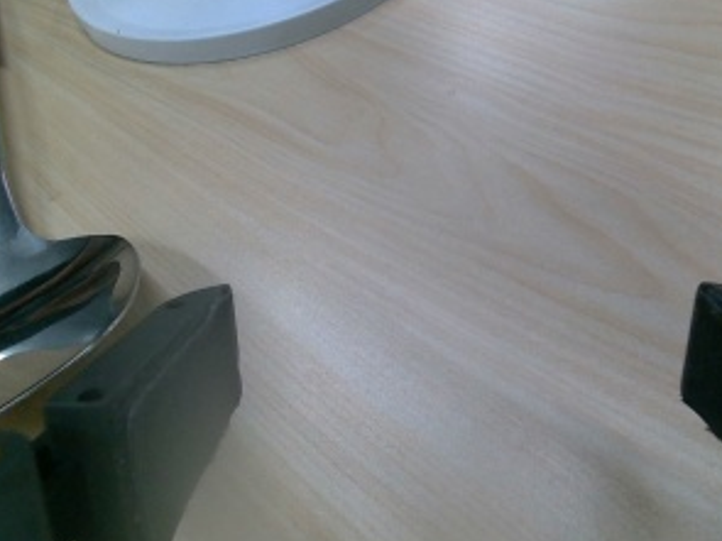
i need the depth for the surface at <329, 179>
around 195 millimetres

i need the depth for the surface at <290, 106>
around 225 millimetres

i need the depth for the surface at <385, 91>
around 217 millimetres

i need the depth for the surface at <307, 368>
around 154 millimetres

